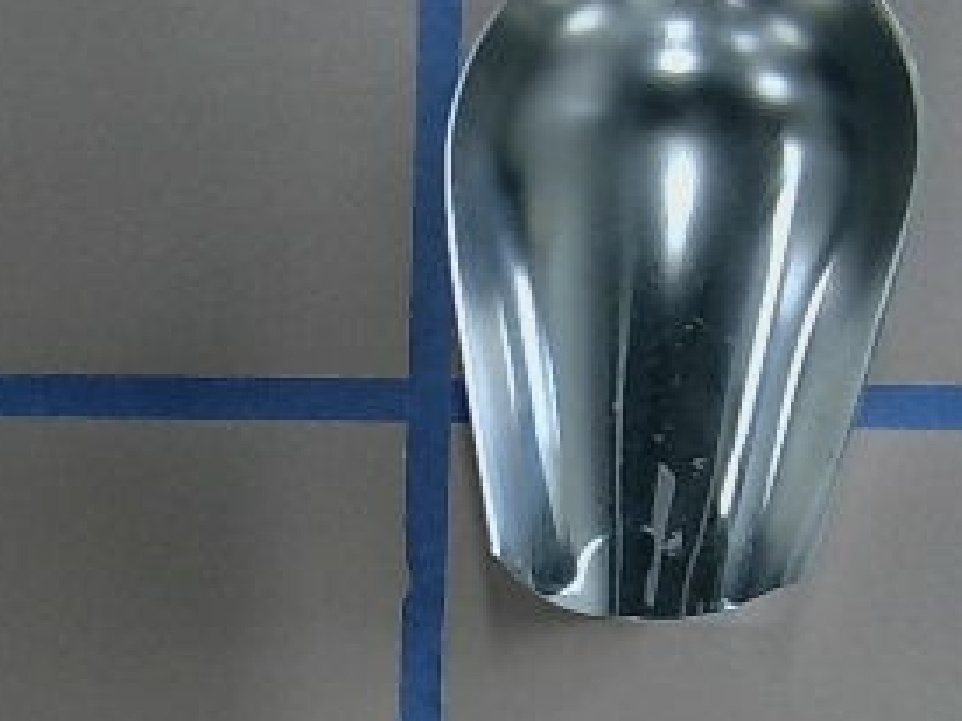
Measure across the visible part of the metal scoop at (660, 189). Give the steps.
Actual size ≈ 9.5 cm
Opposite edges: (446, 189), (911, 189)
Size in the image = 911 - 446 = 465 px
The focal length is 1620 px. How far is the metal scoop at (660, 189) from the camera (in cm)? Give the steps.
Distance from the camera = focal length × actual size / size in the image = 1620 × 9.5 / 465 = 33.1 cm
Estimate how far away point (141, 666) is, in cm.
37.8
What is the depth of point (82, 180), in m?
0.379
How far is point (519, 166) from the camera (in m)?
0.335
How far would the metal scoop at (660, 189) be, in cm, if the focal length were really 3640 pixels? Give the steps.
Distance from the camera = focal length × actual size / size in the image = 3640 × 9.5 / 465 = 74.4 cm
